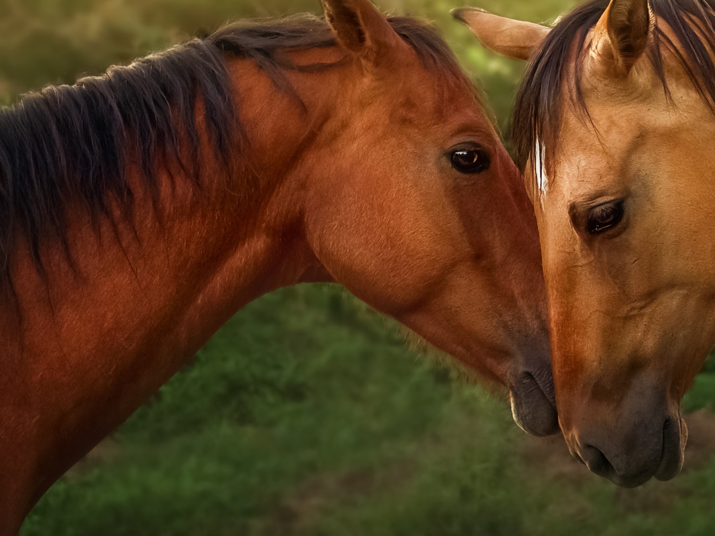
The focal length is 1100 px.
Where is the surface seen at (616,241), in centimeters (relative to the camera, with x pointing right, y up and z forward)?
(58, 6, 241)

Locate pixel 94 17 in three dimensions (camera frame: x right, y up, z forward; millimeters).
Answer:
(-1686, 1622, 7325)

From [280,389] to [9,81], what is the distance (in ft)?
8.62

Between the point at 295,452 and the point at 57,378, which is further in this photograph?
the point at 295,452

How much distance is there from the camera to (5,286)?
2.85 metres

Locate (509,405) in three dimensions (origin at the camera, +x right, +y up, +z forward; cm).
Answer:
(42, -38, 303)

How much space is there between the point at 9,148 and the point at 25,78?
4.70 meters

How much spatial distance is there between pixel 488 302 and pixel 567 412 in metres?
0.47

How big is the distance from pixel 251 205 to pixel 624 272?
3.43 ft

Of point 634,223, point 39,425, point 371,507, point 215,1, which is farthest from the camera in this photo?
point 215,1

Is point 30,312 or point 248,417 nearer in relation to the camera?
point 30,312

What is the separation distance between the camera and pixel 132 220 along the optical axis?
289cm

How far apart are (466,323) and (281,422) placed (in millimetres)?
4199

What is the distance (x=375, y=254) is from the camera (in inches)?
114

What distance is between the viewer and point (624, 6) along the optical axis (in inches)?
91.1

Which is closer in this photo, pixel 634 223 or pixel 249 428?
pixel 634 223

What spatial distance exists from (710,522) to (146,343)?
4067mm

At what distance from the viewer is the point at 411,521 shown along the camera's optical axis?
5.99m

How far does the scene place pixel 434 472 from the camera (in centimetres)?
632

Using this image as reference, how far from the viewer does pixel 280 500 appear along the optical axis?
255 inches

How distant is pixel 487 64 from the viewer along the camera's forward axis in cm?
721

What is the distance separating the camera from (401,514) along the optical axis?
19.8 ft

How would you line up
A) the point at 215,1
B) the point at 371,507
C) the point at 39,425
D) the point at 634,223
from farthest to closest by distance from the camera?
the point at 215,1 > the point at 371,507 > the point at 39,425 > the point at 634,223
